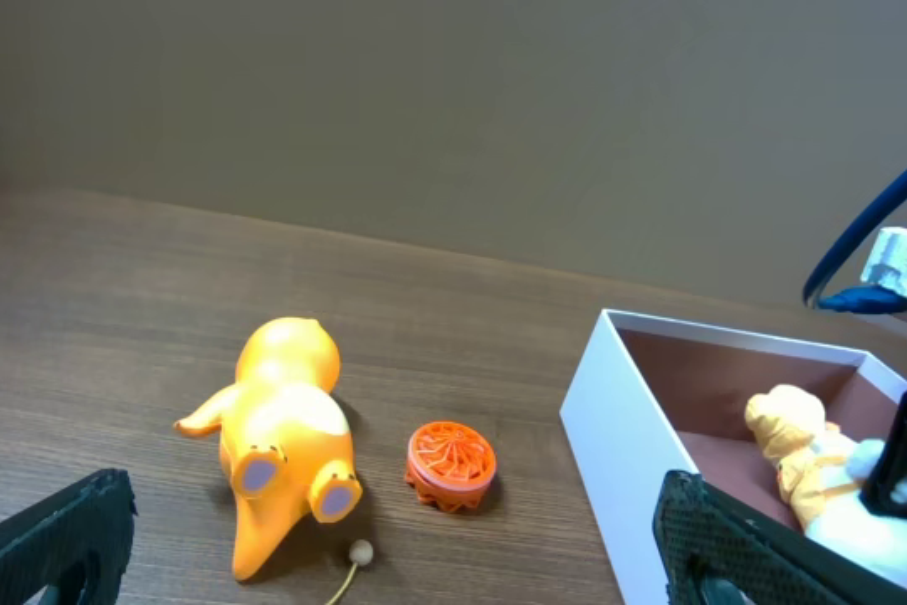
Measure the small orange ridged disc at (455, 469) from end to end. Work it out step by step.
Physical size ≈ 5.0 cm
Opposite edges: (408, 446), (488, 486)
Size in the image = √((488 - 408)² + (486 - 446)²) = 89 px
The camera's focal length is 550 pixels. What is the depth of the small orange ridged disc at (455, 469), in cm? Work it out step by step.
Depth = focal length · physical size / size in the image = 550 · 5.0 / 89 = 30.9 cm
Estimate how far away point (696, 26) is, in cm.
50.6
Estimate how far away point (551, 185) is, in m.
0.59
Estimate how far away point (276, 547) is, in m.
0.26
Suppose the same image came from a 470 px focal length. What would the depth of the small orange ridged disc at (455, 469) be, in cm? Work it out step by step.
Depth = focal length · physical size / size in the image = 470 · 5.0 / 89 = 26.4 cm
